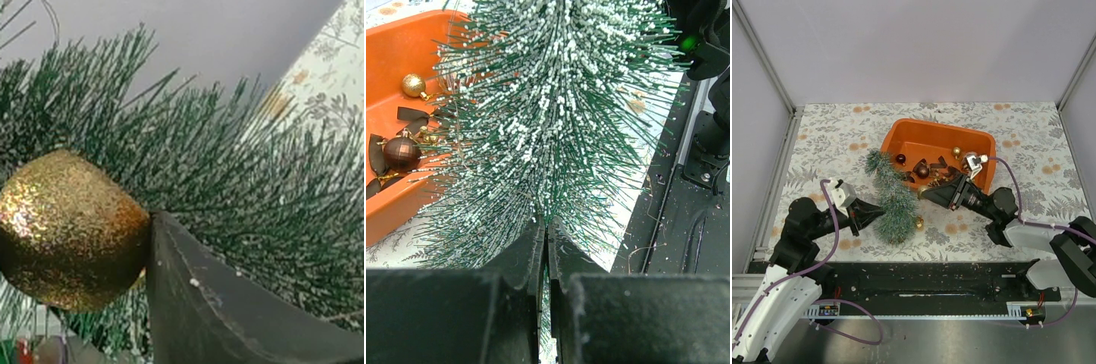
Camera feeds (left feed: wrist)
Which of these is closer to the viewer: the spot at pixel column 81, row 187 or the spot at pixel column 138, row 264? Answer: The spot at pixel column 138, row 264.
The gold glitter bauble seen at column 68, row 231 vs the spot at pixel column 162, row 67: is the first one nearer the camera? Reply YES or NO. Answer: YES.
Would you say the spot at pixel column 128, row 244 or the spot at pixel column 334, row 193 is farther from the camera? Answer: The spot at pixel column 334, row 193.
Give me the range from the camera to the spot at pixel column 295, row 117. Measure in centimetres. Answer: ~61.7 cm.
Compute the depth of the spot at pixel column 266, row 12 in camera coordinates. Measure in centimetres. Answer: ~73.5 cm.
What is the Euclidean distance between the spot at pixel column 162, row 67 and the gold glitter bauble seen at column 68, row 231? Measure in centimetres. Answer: ~64.1 cm.
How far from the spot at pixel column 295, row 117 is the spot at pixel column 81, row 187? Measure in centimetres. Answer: ~50.6 cm.
